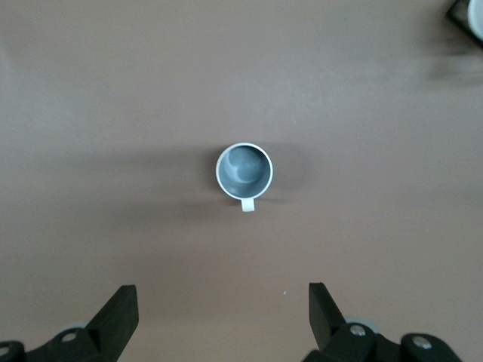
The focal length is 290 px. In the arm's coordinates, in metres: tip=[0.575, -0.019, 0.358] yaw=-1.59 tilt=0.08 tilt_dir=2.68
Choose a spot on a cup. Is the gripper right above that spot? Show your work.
Cup: at (244, 165)
Going straight down, the gripper lands at: (242, 177)
Offset right in the image ≈ 0.003 m
Offset up in the image ≈ 0.021 m
Image right, in the arm's axes = (cos(yaw), sin(yaw)) = (cos(-1.59), sin(-1.59)) = (-0.019, -1.000)
Image up, in the arm's axes = (-sin(yaw), cos(yaw)) = (1.000, -0.019)
Move = offset right · image right + offset up · image up = 0.003 · (-0.019, -1.000) + 0.021 · (1.000, -0.019) = (0.021, -0.003) m
Target = tip + move = (0.575, -0.019) + (0.021, -0.003) = (0.596, -0.022) m
Length of the move = √(0.021² + (-0.003)²) = 0.021 m
Lined up (within 0.02 m)? 0.021 ≥ 0.02, so no
